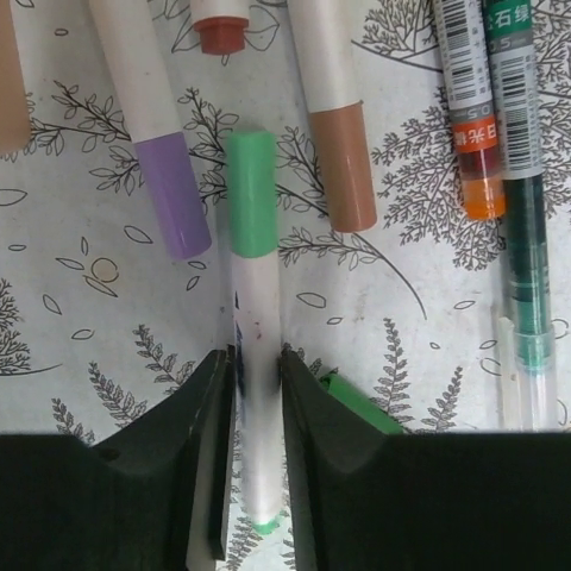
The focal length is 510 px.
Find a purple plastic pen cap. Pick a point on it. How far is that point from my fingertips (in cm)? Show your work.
Where the fingertips would meet: pixel (255, 355), depth ≈ 14.9 cm
Purple plastic pen cap: pixel (164, 159), depth ≈ 12.2 cm
Forward = object depth - fingertip depth = 12.2 - 14.9 = -2.7 cm
Right of the fingertips ≈ -2.1 cm
Down from the fingertips ≈ -5.0 cm
Straight-line distance = √(forward² + right² + down²) = √((-2.7)² + (-2.1)² + (-5.0)²) = 6.1 cm
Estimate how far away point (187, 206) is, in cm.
12.6
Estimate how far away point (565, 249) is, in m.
0.141
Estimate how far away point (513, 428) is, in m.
0.155
